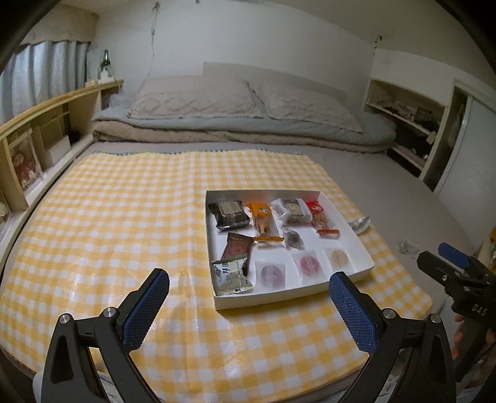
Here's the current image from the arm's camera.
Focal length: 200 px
[INFO] camera depth of the orange pack at [263, 222]: 473 mm
[INFO] camera-to-white shallow box at [359, 244] distance: 430 mm
[INFO] the dark pack at [229, 213] measured width: 75 mm
[INFO] viewer distance to the silver pack at [231, 275]: 375 mm
